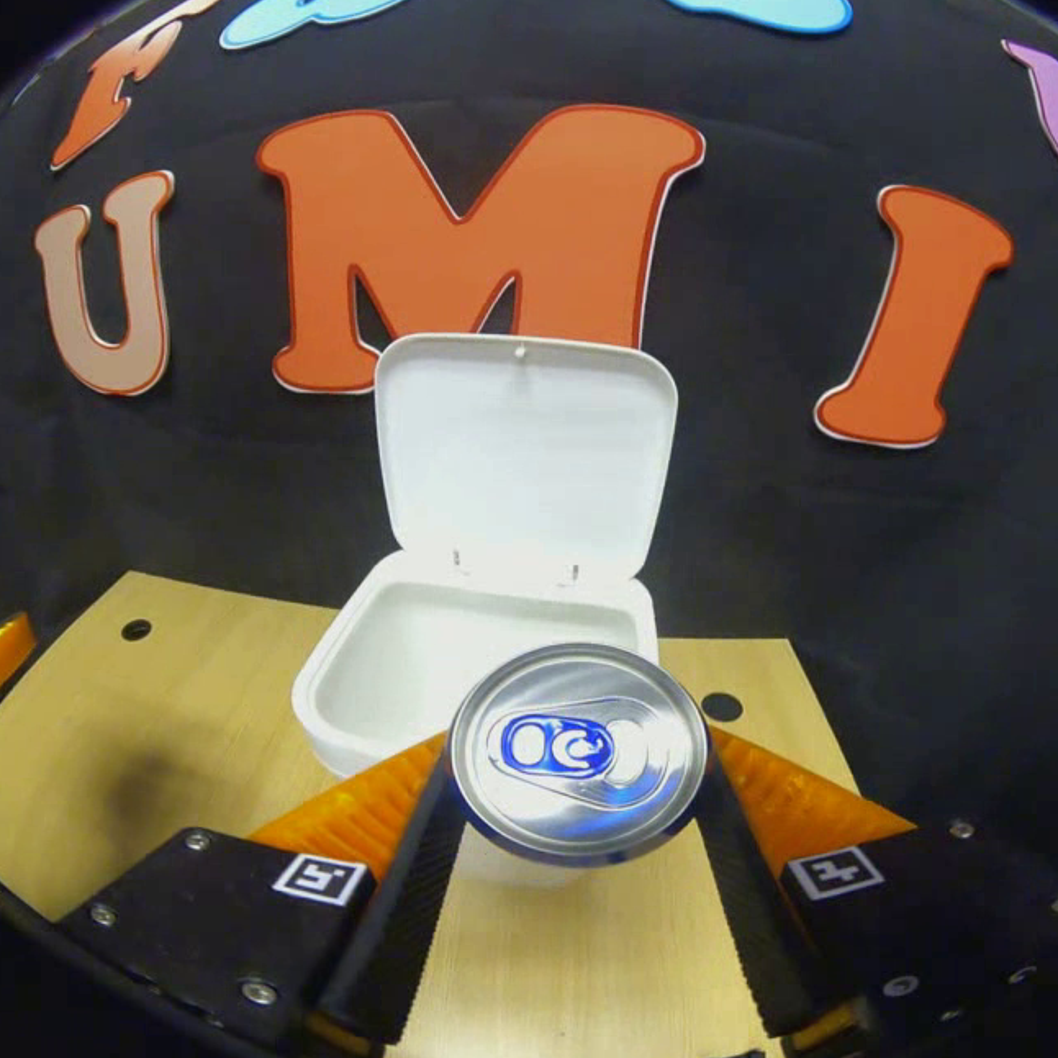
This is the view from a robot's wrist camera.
| the lid located at x=524, y=423 real width | 18.5cm |
| measured depth of the lid located at x=524, y=423 | 31.1cm |
